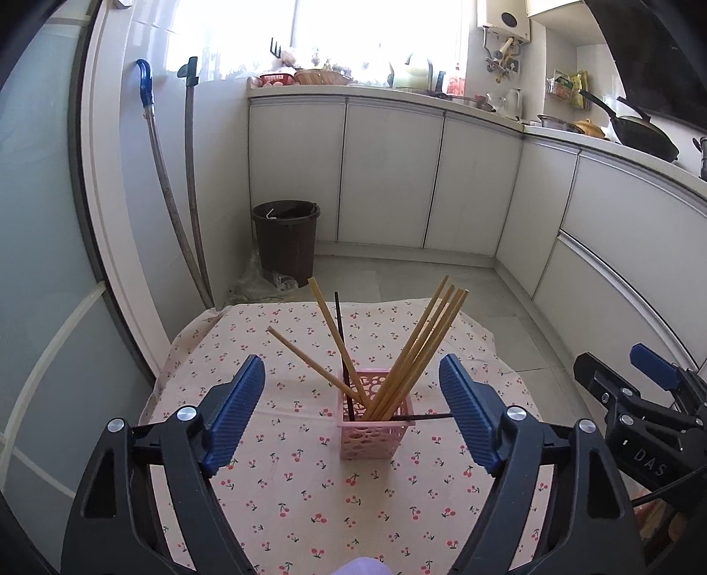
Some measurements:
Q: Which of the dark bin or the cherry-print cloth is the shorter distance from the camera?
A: cherry-print cloth
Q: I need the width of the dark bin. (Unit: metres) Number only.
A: 0.220
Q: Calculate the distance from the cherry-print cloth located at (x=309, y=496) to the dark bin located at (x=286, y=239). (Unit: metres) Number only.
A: 0.805
